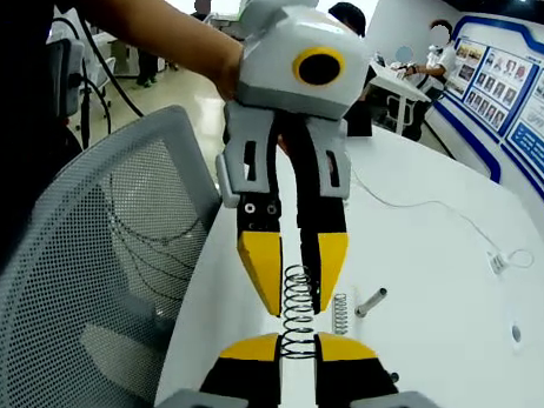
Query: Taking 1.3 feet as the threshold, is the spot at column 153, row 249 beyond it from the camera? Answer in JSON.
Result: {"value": false}
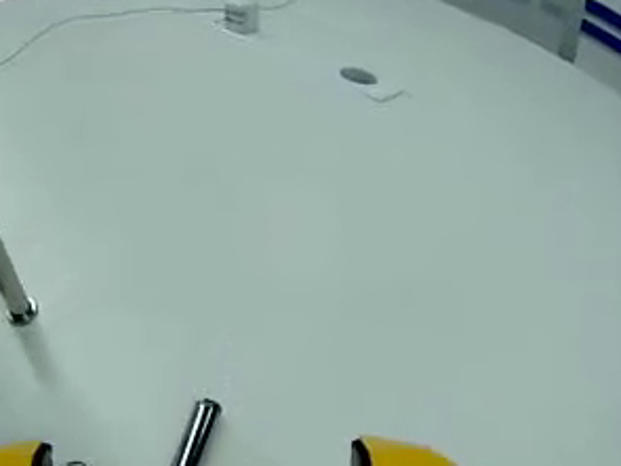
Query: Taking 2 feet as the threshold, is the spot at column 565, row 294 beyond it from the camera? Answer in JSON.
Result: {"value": false}
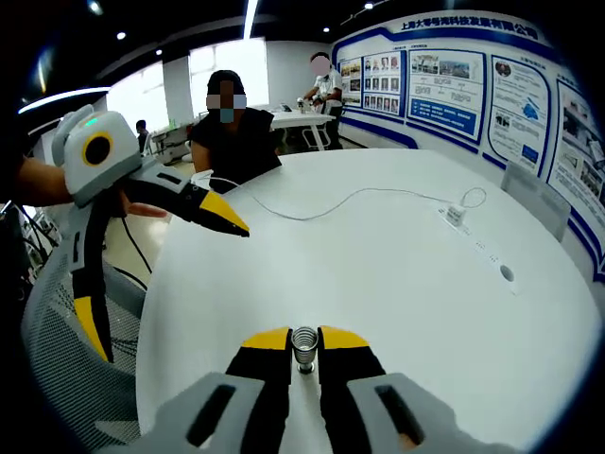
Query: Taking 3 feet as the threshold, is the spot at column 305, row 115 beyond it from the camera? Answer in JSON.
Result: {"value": true}
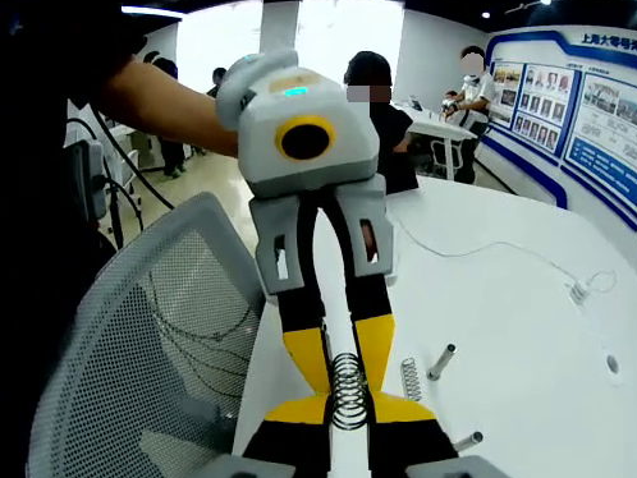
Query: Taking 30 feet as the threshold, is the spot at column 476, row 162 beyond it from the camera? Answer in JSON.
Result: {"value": false}
